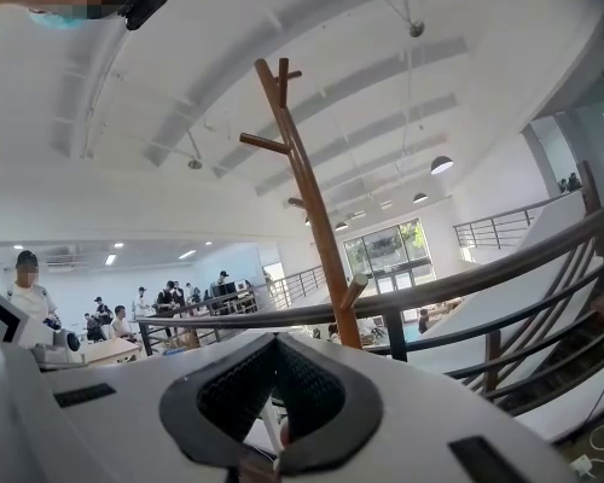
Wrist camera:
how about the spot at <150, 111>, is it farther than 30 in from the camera Yes
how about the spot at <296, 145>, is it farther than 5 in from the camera Yes
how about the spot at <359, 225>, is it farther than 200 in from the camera Yes
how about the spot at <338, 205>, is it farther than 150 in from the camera Yes
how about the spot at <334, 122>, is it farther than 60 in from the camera Yes
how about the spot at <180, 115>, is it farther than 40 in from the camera Yes
